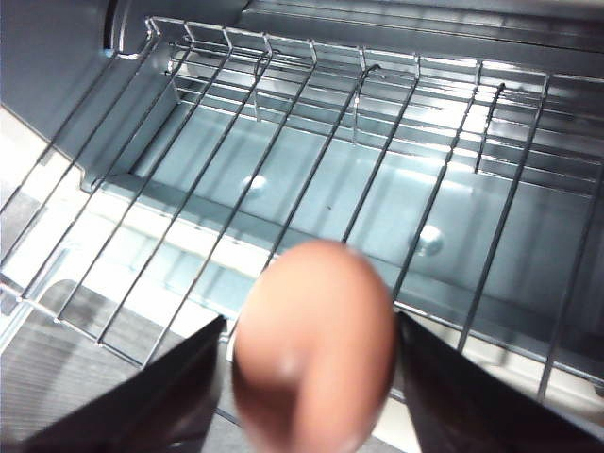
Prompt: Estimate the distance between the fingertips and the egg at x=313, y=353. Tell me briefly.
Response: The fingertips are 0.7 inches from the egg at x=313, y=353.

